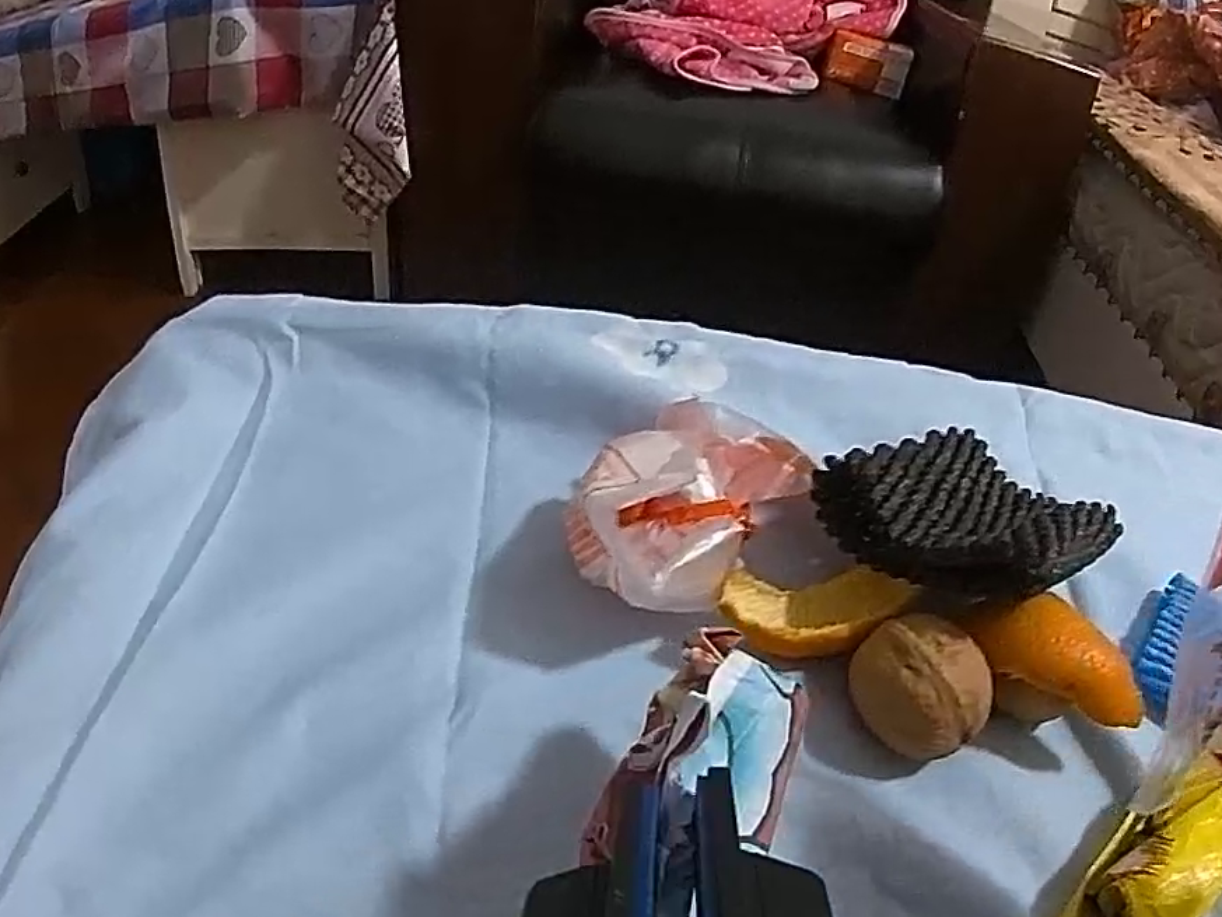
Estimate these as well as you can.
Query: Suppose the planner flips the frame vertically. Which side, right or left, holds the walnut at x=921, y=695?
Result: right
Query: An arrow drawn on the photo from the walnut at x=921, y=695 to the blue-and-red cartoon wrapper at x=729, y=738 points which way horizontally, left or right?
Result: left
